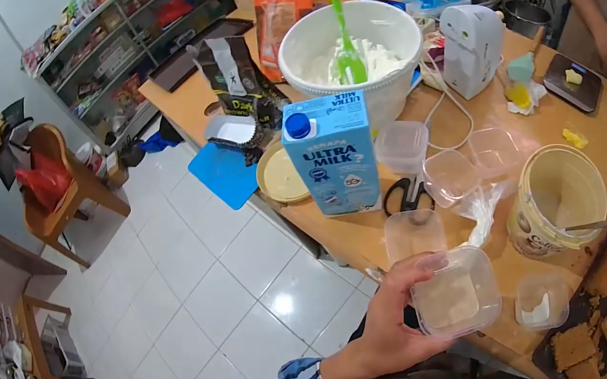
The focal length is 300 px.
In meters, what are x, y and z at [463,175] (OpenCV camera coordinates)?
(0.245, -0.023, 0.412)

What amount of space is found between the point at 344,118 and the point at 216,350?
47.36 inches

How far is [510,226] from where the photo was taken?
347 mm

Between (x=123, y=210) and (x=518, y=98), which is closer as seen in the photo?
(x=518, y=98)

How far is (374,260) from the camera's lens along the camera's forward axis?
412mm

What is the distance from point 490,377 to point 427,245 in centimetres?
38.2

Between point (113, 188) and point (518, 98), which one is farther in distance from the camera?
point (113, 188)

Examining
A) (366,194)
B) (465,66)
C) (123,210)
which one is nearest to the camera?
(366,194)

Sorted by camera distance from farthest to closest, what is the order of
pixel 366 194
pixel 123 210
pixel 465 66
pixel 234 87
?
pixel 123 210, pixel 234 87, pixel 465 66, pixel 366 194

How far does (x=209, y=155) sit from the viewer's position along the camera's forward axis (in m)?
0.615

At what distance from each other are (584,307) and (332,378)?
0.367 metres

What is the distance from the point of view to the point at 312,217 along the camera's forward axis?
18.62 inches

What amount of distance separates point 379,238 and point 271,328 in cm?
187.1

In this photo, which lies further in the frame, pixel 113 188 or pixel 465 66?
pixel 113 188

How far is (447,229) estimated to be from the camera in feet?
1.279

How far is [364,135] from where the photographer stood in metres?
0.302

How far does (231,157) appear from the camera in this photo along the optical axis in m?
0.594

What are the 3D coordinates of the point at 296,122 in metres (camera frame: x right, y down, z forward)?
(-0.008, -0.068, 0.300)

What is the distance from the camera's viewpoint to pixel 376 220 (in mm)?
441

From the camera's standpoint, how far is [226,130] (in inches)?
24.69

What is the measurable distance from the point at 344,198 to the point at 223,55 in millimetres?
332

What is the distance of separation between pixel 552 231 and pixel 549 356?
0.627 ft

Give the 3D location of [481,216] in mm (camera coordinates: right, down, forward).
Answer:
(237, 36, 347)
